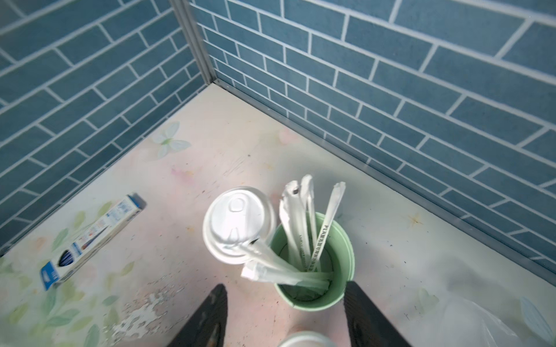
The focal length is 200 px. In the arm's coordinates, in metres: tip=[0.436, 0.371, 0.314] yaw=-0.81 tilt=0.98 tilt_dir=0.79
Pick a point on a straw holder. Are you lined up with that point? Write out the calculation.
Straw holder: pixel (312, 270)
Where the gripper would land if lowered vertically: (286, 296)
Error right in the picture ≈ 0.039 m
Error up in the picture ≈ 0.033 m
Picture right, in the arm's axes = (cos(yaw), sin(yaw)) = (cos(-0.81), sin(-0.81)) = (0.689, -0.724)
Picture up, in the arm's axes = (-sin(yaw), cos(yaw)) = (0.724, 0.689)
Move = error right · picture right + error up · picture up = 0.039 · (0.689, -0.724) + 0.033 · (0.724, 0.689) = (0.051, -0.005) m
Target = tip + move = (0.436, 0.371) + (0.051, -0.005) = (0.487, 0.366) m
Length of the move = √(0.051² + (-0.005)²) = 0.051 m
Lined up (within 0.02 m)? 0.051 ≥ 0.02, so no
